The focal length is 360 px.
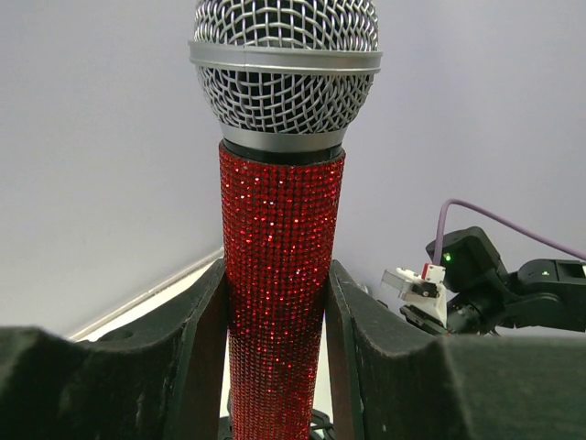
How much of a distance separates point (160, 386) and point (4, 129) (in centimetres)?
51.5

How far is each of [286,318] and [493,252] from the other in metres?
0.393

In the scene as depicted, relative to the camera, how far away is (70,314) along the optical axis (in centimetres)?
61.5

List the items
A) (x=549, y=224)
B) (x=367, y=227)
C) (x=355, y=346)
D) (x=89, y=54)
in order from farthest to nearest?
(x=367, y=227) > (x=549, y=224) > (x=89, y=54) > (x=355, y=346)

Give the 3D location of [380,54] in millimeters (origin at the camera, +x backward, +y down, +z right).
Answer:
(-88, -42, 21)

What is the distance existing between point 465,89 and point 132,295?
0.749 meters

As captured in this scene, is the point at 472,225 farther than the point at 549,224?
Yes

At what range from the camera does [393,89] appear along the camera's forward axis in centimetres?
68.7

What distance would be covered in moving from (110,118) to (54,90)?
91 millimetres

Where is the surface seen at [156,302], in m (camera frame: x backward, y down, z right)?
(-0.736, 0.162, -0.287)

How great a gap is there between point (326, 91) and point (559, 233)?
28.73 inches

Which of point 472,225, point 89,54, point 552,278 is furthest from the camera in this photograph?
point 472,225

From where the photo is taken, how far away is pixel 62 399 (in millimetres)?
43

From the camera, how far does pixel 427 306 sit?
39.6 cm

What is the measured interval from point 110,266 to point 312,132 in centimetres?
67.1

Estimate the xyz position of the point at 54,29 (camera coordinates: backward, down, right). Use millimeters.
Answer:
(-437, -239, -297)

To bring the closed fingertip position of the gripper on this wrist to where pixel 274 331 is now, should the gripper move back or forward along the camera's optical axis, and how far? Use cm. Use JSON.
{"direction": "back", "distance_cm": 3.1}

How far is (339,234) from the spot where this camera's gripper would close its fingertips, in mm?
715

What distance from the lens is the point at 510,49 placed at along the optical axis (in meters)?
0.573

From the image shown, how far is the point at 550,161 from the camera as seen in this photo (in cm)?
60.5

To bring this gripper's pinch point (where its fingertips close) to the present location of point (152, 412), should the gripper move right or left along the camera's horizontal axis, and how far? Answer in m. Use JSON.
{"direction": "left", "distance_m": 0.019}

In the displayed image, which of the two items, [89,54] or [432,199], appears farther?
[432,199]

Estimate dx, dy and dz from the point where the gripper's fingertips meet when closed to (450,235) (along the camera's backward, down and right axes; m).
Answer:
(-0.298, -0.005, 0.200)

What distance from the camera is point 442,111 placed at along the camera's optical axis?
65.9 centimetres

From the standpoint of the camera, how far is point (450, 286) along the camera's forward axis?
1.466 ft

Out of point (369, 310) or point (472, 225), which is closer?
point (369, 310)

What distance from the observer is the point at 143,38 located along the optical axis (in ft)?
1.782
